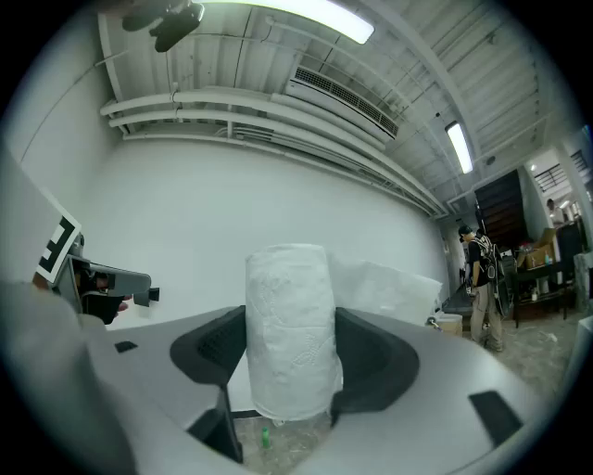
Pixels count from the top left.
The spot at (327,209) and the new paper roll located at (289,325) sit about 143 cm from each other.
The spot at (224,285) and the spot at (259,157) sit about 126 cm from each other.
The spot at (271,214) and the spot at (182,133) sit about 140 cm from each other.
